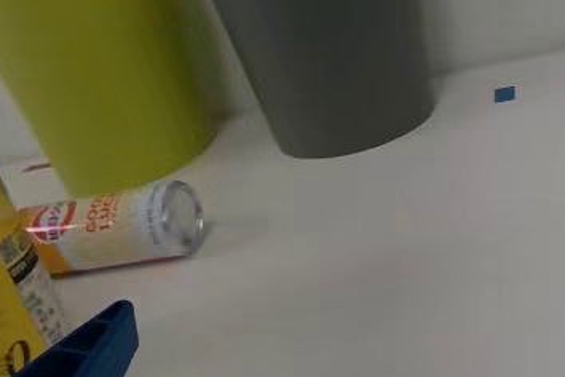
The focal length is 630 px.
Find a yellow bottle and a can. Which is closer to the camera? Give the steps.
Yellow bottle: pixel (23, 312), depth ≈ 30.4 cm
Can: pixel (158, 219), depth ≈ 41.8 cm
Comparison: 30.4 < 41.8
Closer to the camera: yellow bottle
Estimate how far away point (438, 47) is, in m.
0.685
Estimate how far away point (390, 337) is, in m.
0.307
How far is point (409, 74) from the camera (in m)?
0.548
